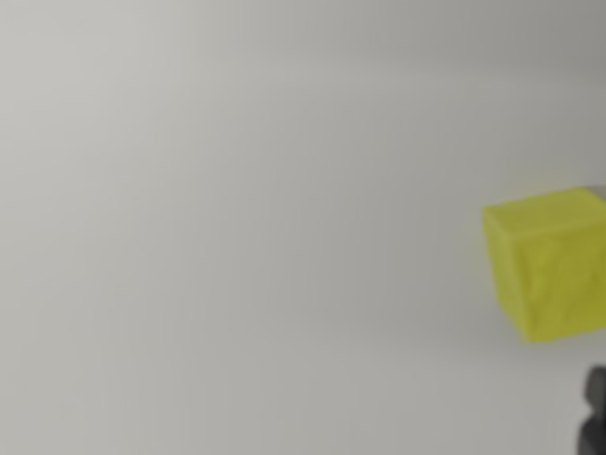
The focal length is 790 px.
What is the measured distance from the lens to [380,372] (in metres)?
0.45

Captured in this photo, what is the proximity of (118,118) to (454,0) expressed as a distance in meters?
0.18

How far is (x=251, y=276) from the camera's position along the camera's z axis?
1.421 feet

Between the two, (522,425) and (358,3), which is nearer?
(358,3)

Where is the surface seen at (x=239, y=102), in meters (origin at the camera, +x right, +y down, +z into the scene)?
(-0.033, -0.065, 0.407)

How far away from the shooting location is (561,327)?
393mm

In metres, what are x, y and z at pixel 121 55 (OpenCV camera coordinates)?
(-0.093, -0.088, 0.400)

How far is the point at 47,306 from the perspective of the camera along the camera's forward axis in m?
0.44

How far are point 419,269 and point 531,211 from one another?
6.7cm

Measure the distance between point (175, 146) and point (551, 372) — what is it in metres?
0.24

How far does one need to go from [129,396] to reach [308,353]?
10.4 centimetres

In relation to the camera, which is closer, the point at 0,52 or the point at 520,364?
the point at 0,52

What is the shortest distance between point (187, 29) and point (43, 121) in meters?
0.09

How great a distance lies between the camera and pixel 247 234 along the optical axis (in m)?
0.43

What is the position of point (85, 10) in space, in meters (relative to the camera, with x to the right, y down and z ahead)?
(-0.110, -0.110, 0.394)

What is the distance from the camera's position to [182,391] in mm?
452

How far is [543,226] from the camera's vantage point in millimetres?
377

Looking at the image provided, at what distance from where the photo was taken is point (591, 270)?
385 mm

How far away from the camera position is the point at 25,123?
0.41 m

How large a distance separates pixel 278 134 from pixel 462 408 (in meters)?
0.18

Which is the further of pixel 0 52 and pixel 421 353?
pixel 421 353
